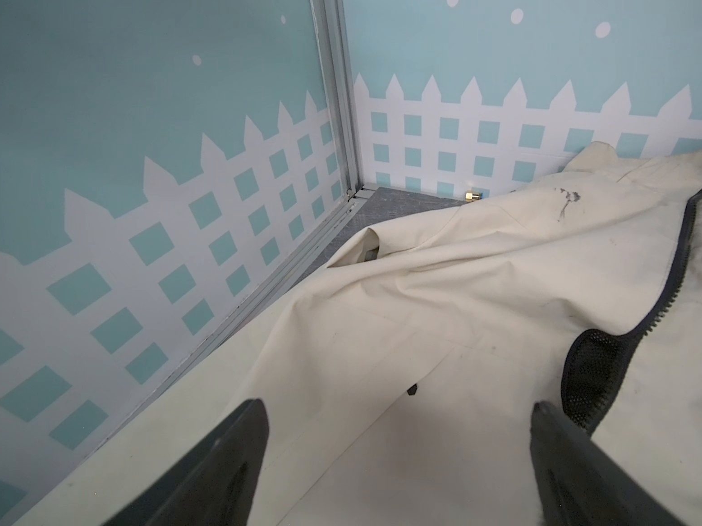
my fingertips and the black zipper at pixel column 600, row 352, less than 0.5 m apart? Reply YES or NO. YES
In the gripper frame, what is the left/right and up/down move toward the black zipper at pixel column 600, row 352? 0.156 m to the right and 0.082 m down
